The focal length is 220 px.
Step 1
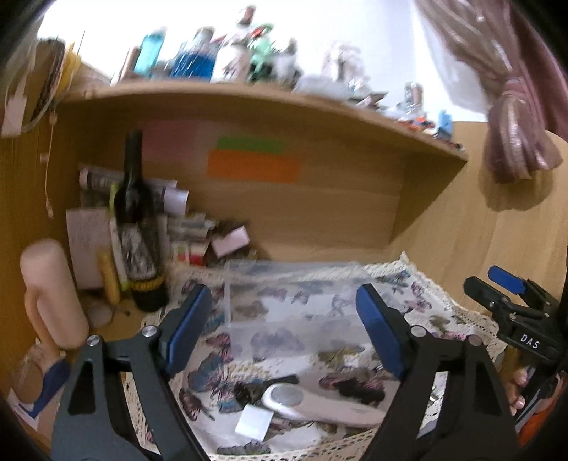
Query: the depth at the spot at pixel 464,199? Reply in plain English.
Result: The camera's distance to the spot at pixel 464,199 comes out to 14.1 inches.
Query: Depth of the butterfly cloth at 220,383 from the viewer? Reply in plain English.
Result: The range from the camera to the butterfly cloth at 220,383 is 8.3 inches.
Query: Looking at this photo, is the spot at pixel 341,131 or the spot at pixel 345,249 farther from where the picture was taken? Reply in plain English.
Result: Out of the spot at pixel 341,131 and the spot at pixel 345,249, the one further from the camera is the spot at pixel 345,249.
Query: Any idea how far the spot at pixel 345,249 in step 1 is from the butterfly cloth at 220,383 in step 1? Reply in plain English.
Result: Measured in 3D, the distance from the spot at pixel 345,249 in step 1 to the butterfly cloth at 220,383 in step 1 is 18.7 inches.
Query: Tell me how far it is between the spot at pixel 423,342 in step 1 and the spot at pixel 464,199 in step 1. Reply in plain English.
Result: The estimated distance from the spot at pixel 464,199 in step 1 to the spot at pixel 423,342 in step 1 is 18.6 inches.
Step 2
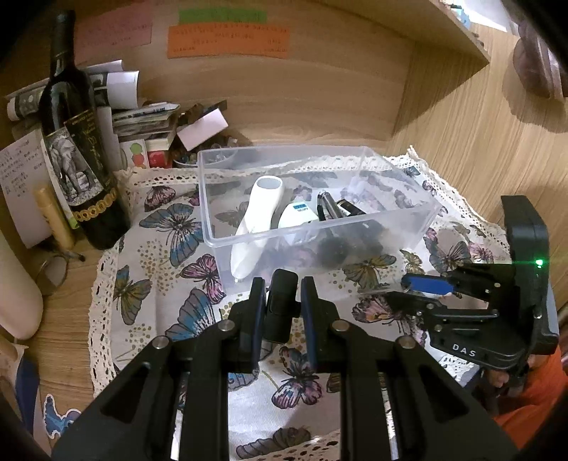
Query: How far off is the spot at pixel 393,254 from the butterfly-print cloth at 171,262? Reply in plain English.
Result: The direct distance between the butterfly-print cloth at 171,262 and the spot at pixel 393,254 works out to 10.1 inches.
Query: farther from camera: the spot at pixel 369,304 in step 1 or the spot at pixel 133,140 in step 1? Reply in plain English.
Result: From the camera's viewpoint, the farther of the spot at pixel 369,304 in step 1 and the spot at pixel 133,140 in step 1 is the spot at pixel 133,140 in step 1.
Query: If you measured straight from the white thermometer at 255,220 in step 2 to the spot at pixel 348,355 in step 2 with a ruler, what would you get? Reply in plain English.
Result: Measured point to point, the white thermometer at 255,220 in step 2 and the spot at pixel 348,355 in step 2 are 7.0 inches apart.
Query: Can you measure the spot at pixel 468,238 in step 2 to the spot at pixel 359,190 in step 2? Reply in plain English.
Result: The segment joining the spot at pixel 468,238 in step 2 and the spot at pixel 359,190 in step 2 has a length of 8.9 inches.
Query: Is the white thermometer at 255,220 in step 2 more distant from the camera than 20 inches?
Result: No.
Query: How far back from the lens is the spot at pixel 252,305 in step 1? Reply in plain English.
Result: Relative to the camera, the spot at pixel 252,305 in step 1 sits at a depth of 14.6 inches.
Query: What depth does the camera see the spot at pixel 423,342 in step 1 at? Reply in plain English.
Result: From the look of it, the spot at pixel 423,342 in step 1 is 2.4 inches from the camera.
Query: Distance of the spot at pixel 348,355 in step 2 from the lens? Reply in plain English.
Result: Measured from the camera, the spot at pixel 348,355 in step 2 is 2.5 inches away.
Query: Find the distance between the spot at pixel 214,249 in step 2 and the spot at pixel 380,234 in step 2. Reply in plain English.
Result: Going straight from the spot at pixel 214,249 in step 2 to the spot at pixel 380,234 in step 2 covers 6.2 inches.
